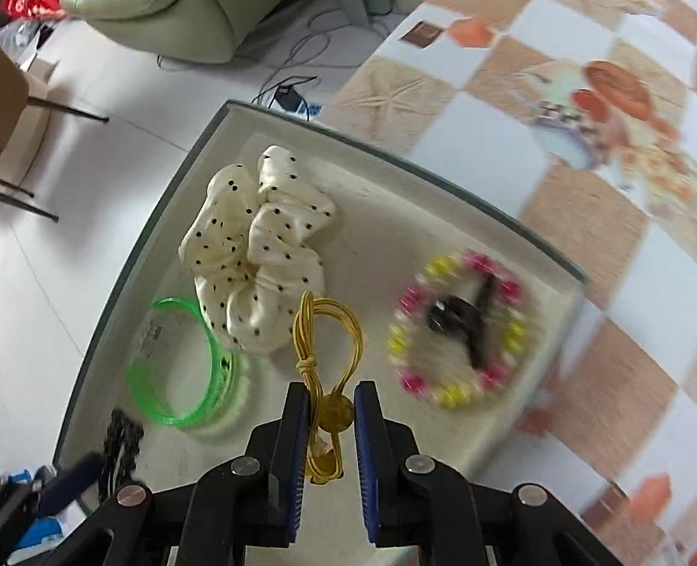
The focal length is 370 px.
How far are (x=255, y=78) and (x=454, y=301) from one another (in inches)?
41.41

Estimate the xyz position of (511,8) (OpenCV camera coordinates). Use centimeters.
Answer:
(11.8, -19.5, 19.1)

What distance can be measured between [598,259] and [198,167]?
0.743 feet

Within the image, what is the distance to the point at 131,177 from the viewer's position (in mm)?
1041

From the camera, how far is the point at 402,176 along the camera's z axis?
0.550ft

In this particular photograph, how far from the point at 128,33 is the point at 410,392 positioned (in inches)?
49.92

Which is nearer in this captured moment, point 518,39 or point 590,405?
point 590,405

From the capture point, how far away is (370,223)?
0.190 m

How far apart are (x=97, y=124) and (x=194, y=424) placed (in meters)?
1.549

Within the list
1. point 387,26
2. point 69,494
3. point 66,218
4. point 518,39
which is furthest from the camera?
point 66,218

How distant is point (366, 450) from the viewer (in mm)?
81

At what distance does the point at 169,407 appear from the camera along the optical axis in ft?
0.664

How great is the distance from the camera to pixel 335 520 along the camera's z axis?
16.8 centimetres

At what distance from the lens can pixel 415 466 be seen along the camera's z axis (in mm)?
75

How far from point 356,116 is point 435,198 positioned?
80mm

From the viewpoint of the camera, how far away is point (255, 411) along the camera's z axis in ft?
0.617

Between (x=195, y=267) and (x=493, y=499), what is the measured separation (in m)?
0.156

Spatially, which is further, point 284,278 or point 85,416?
point 85,416

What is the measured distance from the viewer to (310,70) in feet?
2.970

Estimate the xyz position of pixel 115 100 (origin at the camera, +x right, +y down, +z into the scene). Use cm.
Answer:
(-92.9, -75.9, 116.5)

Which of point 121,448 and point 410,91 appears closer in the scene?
point 121,448

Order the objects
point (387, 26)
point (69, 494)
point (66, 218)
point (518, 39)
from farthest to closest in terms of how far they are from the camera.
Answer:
point (66, 218) → point (387, 26) → point (518, 39) → point (69, 494)

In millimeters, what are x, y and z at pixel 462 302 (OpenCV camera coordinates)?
(51, 8, 160)
